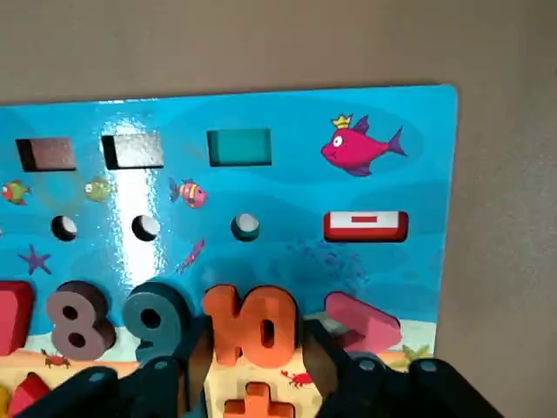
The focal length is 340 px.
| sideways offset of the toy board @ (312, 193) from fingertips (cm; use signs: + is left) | -2.1 |
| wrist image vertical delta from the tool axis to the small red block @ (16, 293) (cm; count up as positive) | +1.6 |
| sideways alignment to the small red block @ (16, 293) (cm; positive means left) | +11.4 |
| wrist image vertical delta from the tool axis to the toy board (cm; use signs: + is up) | +6.3 |
